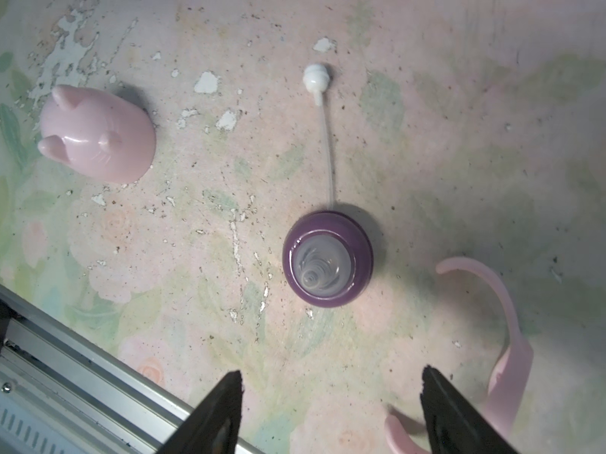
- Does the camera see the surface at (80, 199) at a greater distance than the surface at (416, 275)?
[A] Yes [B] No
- [A] Yes
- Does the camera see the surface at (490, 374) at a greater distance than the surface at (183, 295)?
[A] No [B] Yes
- [A] No
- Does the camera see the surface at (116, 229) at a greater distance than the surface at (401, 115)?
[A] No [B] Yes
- [B] Yes
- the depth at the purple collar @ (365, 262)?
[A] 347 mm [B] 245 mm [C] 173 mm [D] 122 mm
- [C] 173 mm
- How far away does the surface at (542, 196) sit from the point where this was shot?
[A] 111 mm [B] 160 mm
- [B] 160 mm
